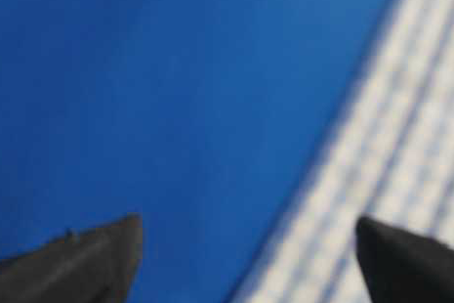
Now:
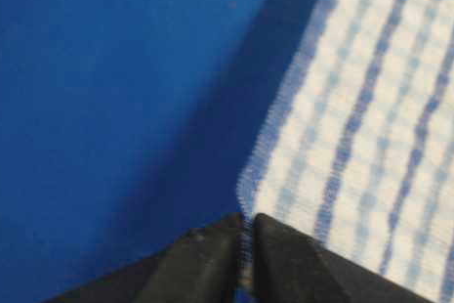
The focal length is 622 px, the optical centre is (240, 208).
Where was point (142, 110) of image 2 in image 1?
[192, 187]
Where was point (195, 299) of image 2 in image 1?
on the gripper
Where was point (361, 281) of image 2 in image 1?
on the gripper
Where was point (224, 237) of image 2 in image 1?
on the gripper
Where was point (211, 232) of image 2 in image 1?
on the gripper
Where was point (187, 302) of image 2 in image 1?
on the gripper
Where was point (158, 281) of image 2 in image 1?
on the gripper
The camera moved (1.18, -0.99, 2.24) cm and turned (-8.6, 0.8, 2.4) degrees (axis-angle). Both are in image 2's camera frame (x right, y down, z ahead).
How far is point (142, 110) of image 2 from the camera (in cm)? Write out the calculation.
Match in image 1: (192, 187)
Lens distortion: small
Corrected for the turn = (192, 187) rotated by (8.6, -0.8, -2.4) degrees = (180, 95)
Disparity in x = 180 - 142 = 38 px
Pixels from centre = 180 - 240 = -60 px
Depth = (focal length * move right - pixels from centre * move ahead) / disparity = (622 * 1.18 - (-60) * 2.24) / 38 = (733.96 - (-134.4)) / 38 = 868.36 / 38 = 22.9 cm
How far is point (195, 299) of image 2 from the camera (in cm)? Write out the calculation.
Match in image 1: it moves with the camera, so can't triangulate
Depth by eye ~ 10.0 cm
